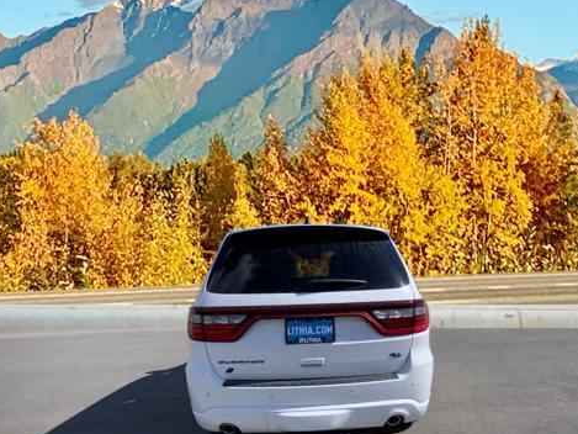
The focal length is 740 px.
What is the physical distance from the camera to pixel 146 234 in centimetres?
3105

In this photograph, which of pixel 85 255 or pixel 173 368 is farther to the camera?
pixel 85 255

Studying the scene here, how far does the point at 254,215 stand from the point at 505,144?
483 inches

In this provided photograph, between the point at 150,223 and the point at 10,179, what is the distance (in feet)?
135

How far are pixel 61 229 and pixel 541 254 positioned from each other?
2388cm

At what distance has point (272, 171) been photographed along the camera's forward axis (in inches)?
1481

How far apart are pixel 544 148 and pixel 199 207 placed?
29.6 m

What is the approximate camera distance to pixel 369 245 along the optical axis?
17.6 feet

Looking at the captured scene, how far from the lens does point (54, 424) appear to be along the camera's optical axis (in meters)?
6.68

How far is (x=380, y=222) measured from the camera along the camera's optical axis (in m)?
30.9

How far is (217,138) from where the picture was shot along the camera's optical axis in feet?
223

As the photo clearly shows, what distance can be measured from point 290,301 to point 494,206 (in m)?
27.7

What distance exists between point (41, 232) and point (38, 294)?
15.9m

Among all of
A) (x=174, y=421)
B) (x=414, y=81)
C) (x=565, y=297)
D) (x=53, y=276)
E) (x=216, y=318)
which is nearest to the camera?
(x=216, y=318)

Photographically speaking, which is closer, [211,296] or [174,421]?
[211,296]

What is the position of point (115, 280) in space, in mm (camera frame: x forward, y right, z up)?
(31921, -7345, -2689)

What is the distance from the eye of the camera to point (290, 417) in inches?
188

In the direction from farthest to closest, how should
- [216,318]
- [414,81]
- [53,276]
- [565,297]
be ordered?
1. [414,81]
2. [53,276]
3. [565,297]
4. [216,318]

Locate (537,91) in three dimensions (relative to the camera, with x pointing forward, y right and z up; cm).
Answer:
(4792, 1635, 822)

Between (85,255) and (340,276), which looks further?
(85,255)

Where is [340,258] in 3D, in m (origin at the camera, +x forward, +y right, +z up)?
(5.31, 0.37, -0.30)

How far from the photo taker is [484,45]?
124 feet

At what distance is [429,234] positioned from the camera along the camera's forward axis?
3066cm
